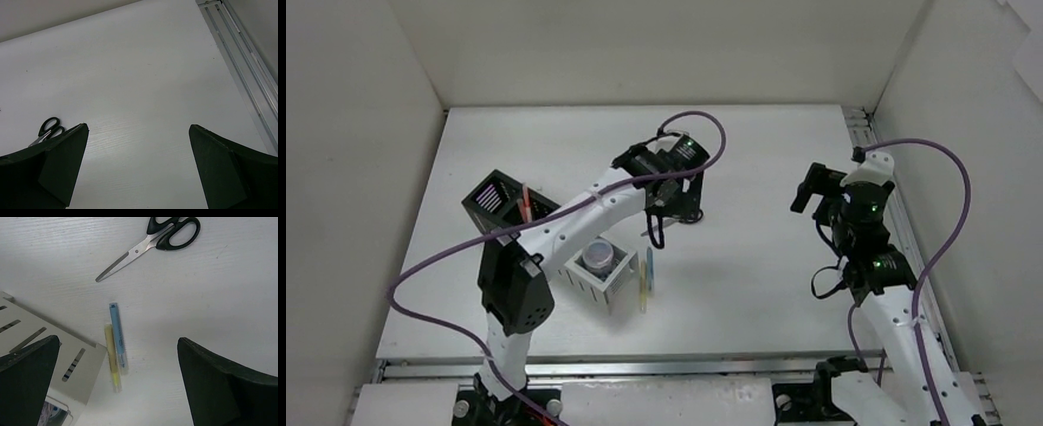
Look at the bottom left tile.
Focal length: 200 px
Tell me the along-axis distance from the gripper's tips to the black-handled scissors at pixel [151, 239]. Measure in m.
0.168 metres.
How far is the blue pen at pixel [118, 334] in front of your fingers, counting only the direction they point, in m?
0.090 metres.
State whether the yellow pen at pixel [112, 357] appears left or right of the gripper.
Left.
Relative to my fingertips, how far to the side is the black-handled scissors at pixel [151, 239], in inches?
1.6 inches right.
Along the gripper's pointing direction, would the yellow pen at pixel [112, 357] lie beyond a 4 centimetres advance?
Yes.
